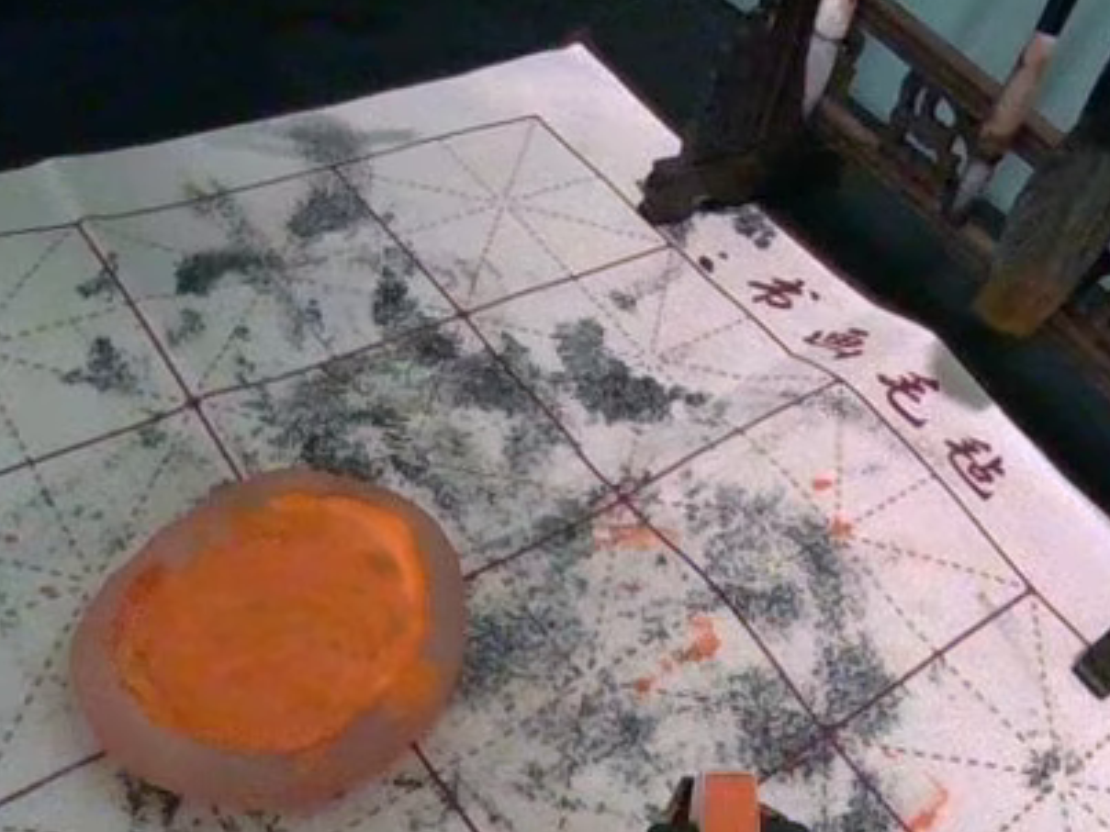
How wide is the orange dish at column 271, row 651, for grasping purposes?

about 10.1 cm

